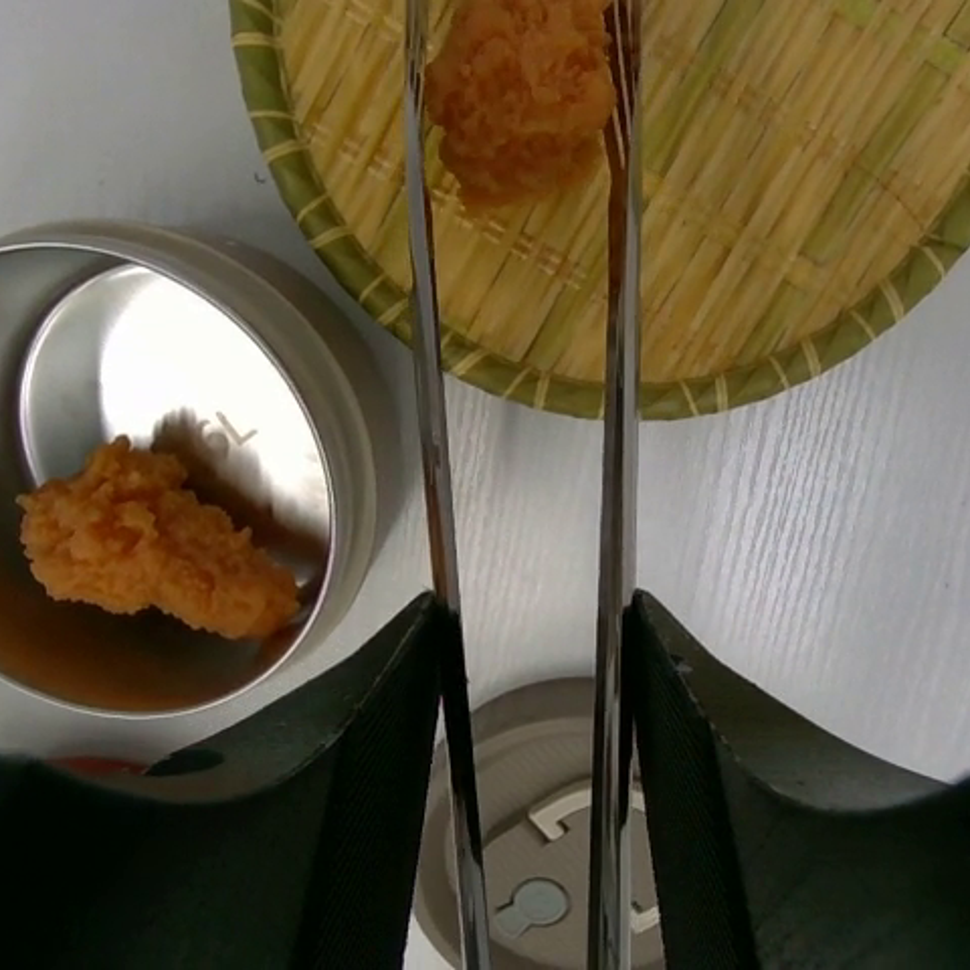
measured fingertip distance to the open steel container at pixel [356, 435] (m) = 0.058
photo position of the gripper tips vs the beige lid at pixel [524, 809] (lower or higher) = higher
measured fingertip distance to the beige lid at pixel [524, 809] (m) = 0.116
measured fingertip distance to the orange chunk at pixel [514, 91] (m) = 0.097
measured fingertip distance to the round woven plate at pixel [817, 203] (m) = 0.115
